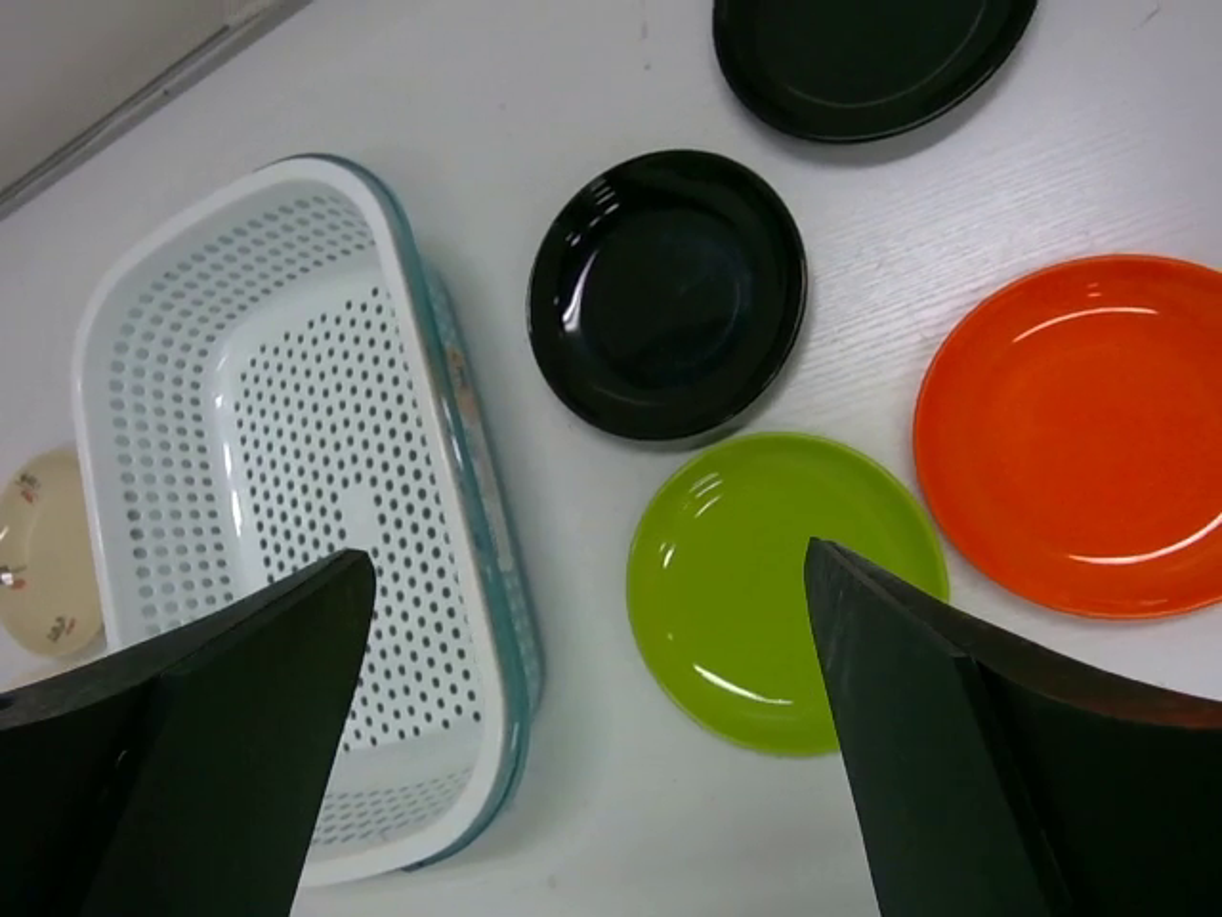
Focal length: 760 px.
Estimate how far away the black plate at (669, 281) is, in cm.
39.5
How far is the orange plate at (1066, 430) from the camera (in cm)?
32.1
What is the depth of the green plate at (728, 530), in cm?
36.9
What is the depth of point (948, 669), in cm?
8.5
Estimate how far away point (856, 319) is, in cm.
36.5
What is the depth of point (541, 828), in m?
0.410
